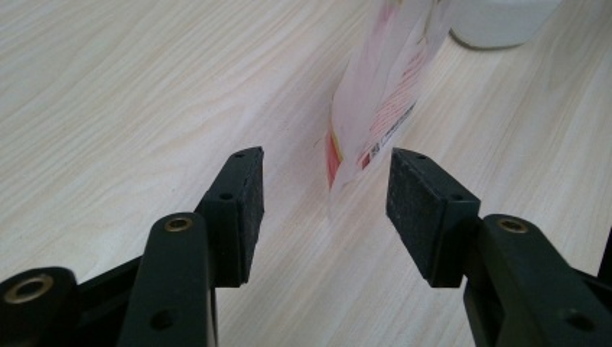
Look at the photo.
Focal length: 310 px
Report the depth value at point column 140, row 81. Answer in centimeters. 22.3 centimeters
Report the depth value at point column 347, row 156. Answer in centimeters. 14.0 centimeters
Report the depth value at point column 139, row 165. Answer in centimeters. 19.4 centimeters
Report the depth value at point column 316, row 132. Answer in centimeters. 21.2 centimeters
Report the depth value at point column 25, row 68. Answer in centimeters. 22.2 centimeters
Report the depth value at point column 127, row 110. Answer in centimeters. 21.1 centimeters
